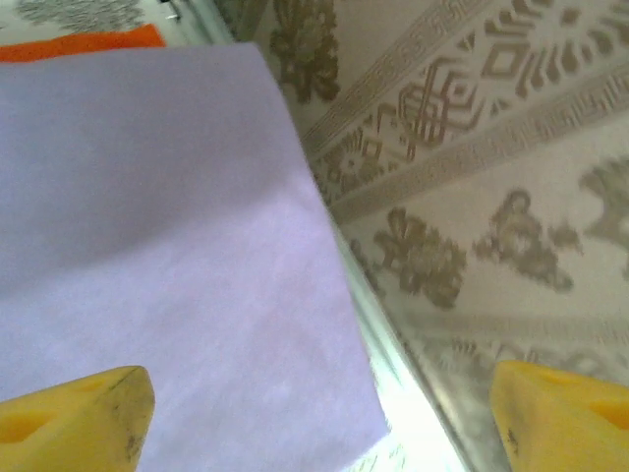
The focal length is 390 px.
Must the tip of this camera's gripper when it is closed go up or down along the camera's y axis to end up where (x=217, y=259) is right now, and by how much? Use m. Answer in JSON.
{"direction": "up", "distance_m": 0.026}

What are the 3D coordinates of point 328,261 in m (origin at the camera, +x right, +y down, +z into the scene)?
(0.006, 0.012, 0.188)

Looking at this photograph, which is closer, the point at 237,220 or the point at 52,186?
the point at 52,186

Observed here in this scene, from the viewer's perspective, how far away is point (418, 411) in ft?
0.854

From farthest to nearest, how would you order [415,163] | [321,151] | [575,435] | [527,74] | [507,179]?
[321,151], [415,163], [507,179], [527,74], [575,435]

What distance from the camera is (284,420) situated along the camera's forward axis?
17.0 centimetres

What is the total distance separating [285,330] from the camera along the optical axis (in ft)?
0.574

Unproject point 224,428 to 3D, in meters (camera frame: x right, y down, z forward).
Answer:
(-0.038, 0.079, 0.157)

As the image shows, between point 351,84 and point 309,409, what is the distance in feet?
0.536

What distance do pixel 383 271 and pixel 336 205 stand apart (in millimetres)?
56

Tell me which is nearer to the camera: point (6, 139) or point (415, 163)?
point (6, 139)

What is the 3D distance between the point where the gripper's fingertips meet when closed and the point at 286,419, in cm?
9.1

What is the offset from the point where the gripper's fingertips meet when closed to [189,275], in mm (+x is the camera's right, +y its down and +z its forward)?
(-53, -19, 63)

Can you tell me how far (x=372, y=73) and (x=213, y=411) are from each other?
0.551ft

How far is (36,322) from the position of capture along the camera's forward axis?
0.131m

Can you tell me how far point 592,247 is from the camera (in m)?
0.136

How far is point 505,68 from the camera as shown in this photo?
133mm

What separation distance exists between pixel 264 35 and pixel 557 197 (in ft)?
0.649

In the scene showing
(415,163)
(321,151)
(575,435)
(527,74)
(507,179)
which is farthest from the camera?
(321,151)

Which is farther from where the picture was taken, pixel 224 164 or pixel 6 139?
pixel 224 164

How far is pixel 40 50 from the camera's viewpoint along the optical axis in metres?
0.163

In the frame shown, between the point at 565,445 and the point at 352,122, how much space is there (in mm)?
179

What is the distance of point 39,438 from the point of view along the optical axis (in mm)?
62

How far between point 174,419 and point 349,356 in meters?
0.083

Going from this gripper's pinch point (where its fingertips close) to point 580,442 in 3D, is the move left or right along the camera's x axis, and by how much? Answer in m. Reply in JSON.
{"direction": "right", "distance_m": 0.045}

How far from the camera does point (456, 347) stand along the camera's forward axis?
0.753ft

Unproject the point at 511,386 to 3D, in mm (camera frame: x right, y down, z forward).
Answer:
(44, 35, 87)
